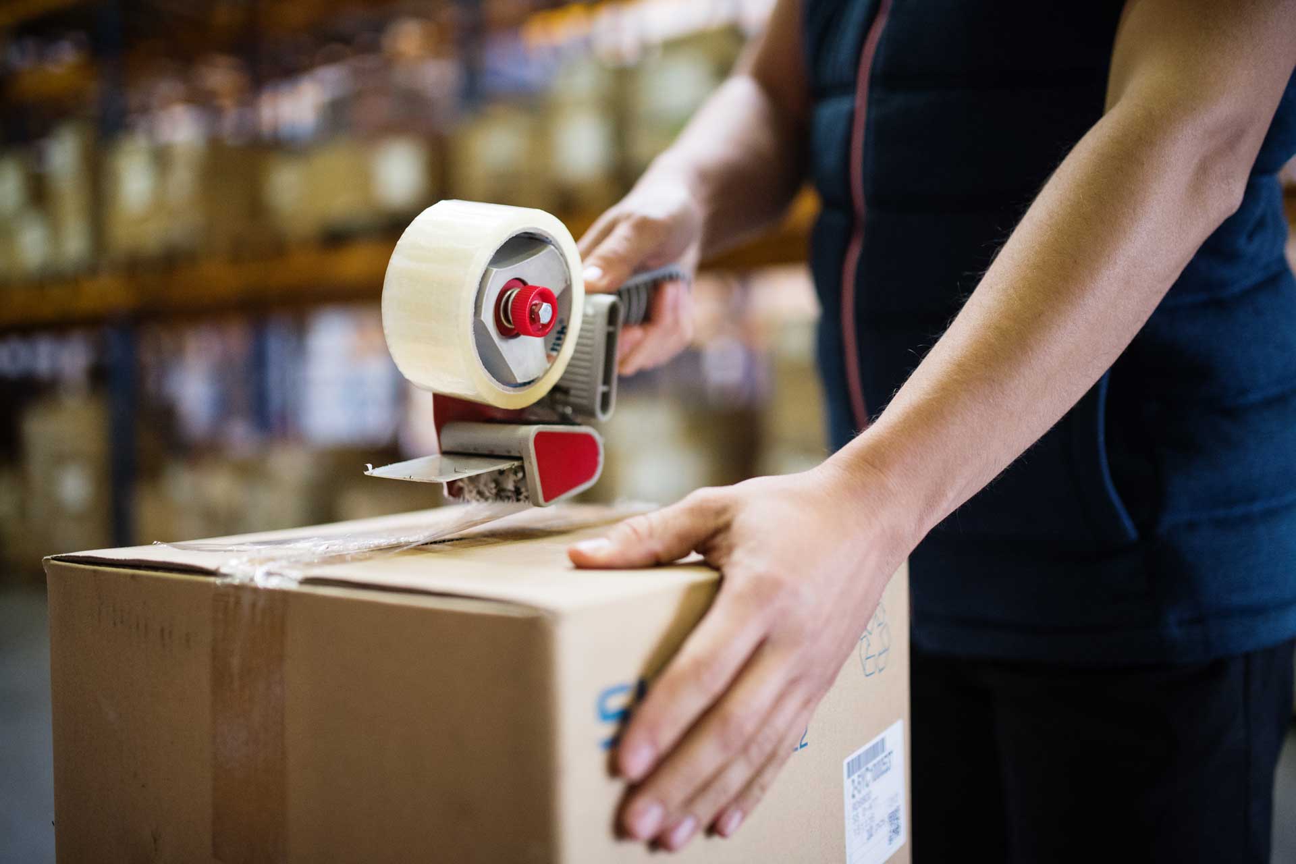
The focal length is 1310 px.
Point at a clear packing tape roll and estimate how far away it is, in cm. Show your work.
Location: (453, 300)
Endpoints: (455, 395), (481, 204)
Size in pixels = √((481 - 455)² + (395 - 204)²) = 193 px
Real size ≈ 10.0 cm
Distance from the camera = focal length · real size / size in pixels = 1310 · 10.0 / 193 = 67.9 cm
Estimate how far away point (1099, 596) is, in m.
0.784
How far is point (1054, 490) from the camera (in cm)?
78.6
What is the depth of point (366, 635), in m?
0.579
